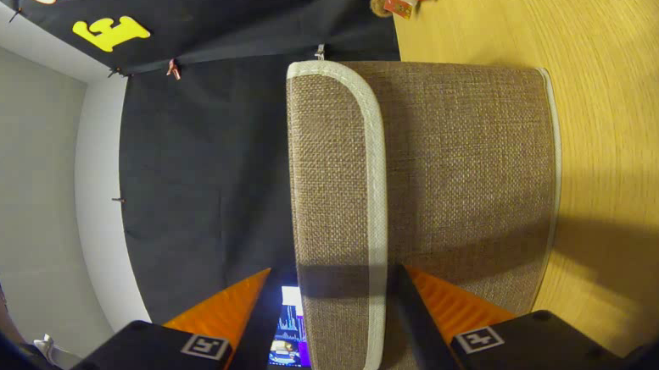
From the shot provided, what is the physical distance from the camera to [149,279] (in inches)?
48.62

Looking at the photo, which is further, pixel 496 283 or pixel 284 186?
pixel 284 186

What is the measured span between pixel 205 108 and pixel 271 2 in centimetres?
62.1

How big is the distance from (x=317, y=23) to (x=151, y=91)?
3.215ft

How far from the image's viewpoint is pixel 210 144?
1.132 metres

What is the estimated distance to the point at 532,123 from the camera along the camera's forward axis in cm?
13.3

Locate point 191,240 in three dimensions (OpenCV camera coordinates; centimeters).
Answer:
(-63.9, 31.0, 116.0)

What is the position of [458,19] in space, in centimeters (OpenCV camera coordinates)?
(15.3, -22.1, 24.7)

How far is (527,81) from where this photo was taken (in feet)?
0.426

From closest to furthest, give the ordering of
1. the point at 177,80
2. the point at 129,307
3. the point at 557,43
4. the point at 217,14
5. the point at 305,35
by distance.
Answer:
the point at 557,43 < the point at 217,14 < the point at 305,35 < the point at 177,80 < the point at 129,307

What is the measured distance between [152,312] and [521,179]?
6.148 feet

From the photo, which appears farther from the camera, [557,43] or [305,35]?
[305,35]

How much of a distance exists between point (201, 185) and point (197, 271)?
471mm

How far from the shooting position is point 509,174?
0.448 feet

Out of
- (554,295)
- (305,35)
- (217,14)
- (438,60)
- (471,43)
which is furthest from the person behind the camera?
(305,35)

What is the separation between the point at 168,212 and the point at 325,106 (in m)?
1.333

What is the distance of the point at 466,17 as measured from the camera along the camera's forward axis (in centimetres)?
22.3

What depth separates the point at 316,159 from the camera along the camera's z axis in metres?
0.127

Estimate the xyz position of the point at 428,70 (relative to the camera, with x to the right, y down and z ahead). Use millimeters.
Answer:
(51, -66, 125)

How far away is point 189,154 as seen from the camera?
115.5 centimetres

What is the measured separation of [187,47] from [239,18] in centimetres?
36.9

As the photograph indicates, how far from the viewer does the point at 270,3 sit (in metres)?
0.762

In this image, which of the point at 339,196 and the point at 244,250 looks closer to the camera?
the point at 339,196
